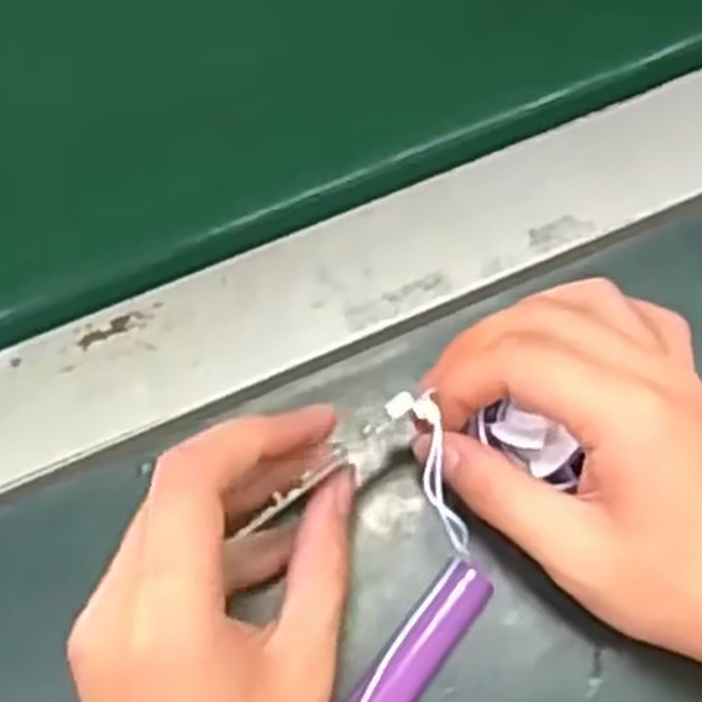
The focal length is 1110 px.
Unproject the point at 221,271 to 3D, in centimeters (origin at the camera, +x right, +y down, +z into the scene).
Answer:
(-4.9, -3.0, 42.7)

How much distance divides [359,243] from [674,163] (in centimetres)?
13.0

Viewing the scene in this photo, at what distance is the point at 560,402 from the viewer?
340mm

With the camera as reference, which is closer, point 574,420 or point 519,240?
point 574,420

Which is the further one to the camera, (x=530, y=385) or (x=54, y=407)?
(x=54, y=407)

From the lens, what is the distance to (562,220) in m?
0.425

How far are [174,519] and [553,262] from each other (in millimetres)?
185

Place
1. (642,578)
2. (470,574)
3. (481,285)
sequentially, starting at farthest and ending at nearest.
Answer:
1. (481,285)
2. (470,574)
3. (642,578)

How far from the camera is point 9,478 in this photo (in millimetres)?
407

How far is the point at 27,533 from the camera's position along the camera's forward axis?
1.338 ft

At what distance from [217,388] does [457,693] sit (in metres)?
0.136

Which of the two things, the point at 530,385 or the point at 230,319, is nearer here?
the point at 530,385

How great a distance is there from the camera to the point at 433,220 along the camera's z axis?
426 mm

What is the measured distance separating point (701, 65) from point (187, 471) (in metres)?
0.273

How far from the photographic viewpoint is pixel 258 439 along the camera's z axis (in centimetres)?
33.3

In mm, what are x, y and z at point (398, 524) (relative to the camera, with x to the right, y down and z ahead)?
(18, 63, 415)

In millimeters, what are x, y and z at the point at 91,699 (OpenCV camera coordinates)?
(-71, 95, 323)

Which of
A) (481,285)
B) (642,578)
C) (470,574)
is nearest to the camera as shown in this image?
(642,578)

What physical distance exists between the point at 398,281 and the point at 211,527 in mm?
141

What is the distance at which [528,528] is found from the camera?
353 mm

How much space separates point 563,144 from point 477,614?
0.606 ft

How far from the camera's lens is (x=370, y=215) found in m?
0.431

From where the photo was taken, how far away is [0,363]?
0.420m
